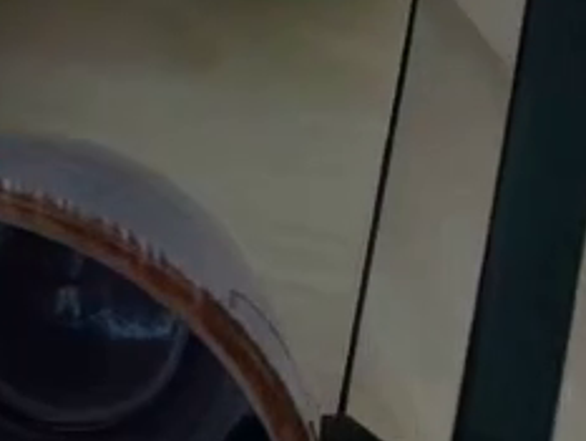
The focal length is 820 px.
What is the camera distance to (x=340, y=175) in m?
0.235

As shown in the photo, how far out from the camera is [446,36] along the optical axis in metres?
0.272

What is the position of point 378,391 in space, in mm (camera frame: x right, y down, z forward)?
(26, 53, 250)

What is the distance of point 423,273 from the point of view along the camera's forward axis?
0.844ft

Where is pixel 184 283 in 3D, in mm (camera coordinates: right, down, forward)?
(-11, 6, 78)

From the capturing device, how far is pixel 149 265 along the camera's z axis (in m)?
0.078

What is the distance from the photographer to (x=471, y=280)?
0.257m

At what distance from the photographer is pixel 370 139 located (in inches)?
9.37

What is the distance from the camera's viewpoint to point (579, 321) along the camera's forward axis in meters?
0.259

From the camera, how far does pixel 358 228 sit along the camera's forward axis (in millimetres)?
232

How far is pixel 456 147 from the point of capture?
266 mm
